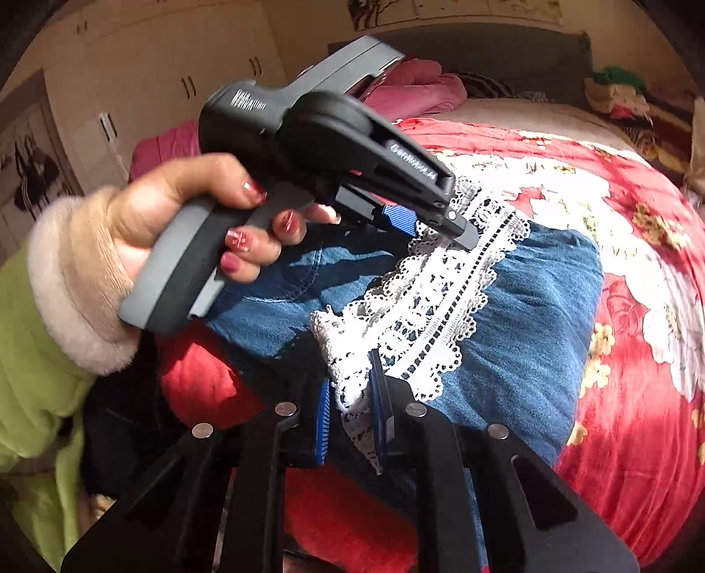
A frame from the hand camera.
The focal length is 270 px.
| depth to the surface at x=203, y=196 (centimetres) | 11.0 |
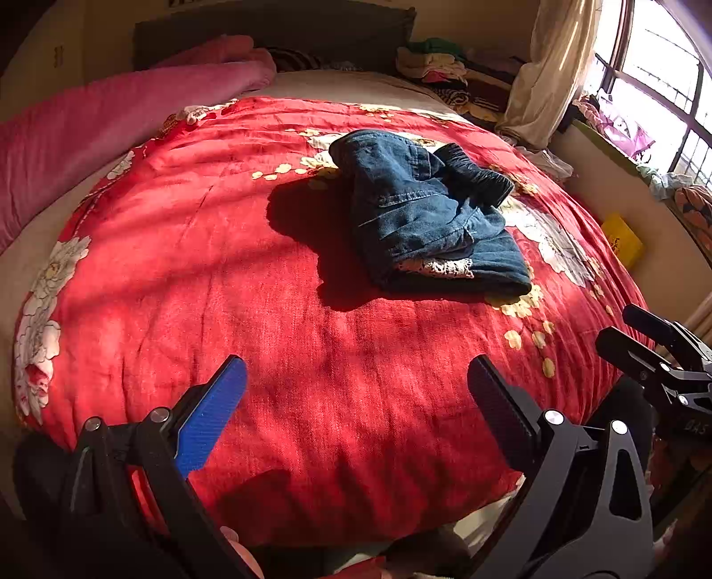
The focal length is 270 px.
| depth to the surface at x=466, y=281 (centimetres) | 22.3 |
